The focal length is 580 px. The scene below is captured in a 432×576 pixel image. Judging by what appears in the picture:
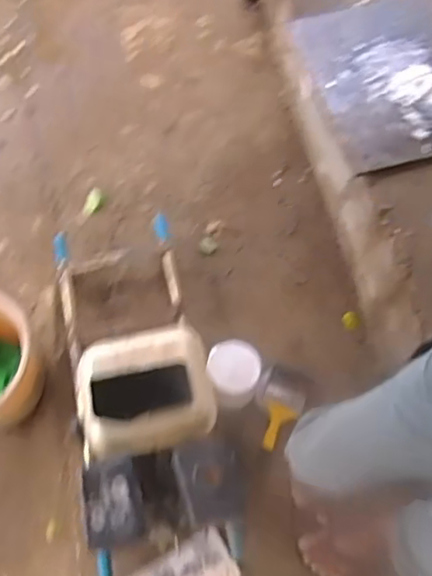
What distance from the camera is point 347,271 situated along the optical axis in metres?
1.501

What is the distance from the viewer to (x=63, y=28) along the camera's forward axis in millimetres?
1935

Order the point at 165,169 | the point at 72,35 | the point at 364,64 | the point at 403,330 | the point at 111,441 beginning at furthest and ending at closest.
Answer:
the point at 72,35 → the point at 165,169 → the point at 364,64 → the point at 403,330 → the point at 111,441

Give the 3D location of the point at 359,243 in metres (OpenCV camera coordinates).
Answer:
(0.353, -0.113, 1.449)

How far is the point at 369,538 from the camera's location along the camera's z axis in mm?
1261

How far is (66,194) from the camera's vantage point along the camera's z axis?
1.676 meters

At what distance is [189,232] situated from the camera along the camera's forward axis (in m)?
1.506

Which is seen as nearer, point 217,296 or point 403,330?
point 403,330

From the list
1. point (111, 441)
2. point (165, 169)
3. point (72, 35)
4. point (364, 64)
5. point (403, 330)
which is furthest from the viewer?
point (72, 35)

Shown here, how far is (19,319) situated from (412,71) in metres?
1.143

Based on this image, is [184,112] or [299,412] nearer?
[299,412]

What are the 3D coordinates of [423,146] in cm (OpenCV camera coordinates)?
(47.3, -32.7, 133.7)

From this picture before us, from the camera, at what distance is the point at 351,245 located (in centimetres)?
147.8

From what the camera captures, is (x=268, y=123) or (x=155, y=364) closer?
(x=155, y=364)

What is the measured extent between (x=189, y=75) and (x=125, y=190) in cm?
42.3

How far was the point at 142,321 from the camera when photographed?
4.711 ft

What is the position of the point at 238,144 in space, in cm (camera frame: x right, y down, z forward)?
(6.6, -41.8, 166.3)

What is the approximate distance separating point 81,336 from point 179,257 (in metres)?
0.318

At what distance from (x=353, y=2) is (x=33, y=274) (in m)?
1.172

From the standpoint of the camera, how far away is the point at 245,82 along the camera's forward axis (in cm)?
169.3

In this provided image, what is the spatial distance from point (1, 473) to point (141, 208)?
73.7cm

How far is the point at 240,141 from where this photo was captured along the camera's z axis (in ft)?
5.466

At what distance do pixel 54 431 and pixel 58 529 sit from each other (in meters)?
0.226
